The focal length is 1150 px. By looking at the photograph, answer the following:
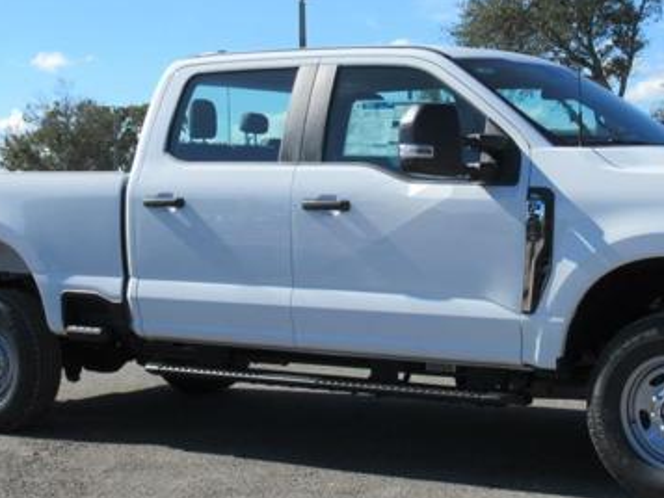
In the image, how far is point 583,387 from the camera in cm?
539

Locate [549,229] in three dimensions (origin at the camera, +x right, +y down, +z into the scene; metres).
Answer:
(0.99, -0.09, 5.18)

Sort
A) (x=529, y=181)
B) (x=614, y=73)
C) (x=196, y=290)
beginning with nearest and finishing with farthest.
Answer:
1. (x=529, y=181)
2. (x=196, y=290)
3. (x=614, y=73)

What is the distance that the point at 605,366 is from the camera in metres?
5.11

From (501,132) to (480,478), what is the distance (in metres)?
1.71

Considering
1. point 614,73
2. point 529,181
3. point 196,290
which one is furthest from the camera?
point 614,73

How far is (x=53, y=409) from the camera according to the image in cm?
768

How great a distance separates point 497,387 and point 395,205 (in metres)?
1.00

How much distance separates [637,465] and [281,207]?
2.15 meters

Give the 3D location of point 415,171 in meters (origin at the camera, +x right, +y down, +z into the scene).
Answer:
(0.39, -0.36, 5.39)

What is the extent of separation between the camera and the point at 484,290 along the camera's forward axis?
5.34 m

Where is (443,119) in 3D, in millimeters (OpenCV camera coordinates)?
(511, -592, 5238)

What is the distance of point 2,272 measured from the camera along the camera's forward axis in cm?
725

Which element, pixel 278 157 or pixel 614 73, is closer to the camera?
pixel 278 157

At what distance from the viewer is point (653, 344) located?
499 centimetres

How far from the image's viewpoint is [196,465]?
20.2 ft

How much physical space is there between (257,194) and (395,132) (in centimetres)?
79

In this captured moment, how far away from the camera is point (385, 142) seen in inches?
228

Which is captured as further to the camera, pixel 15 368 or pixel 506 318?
pixel 15 368

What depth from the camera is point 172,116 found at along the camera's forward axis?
257 inches

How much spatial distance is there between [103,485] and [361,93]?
2.34 metres

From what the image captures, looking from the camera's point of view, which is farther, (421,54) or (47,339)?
(47,339)

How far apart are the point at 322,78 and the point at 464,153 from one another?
1.00 m
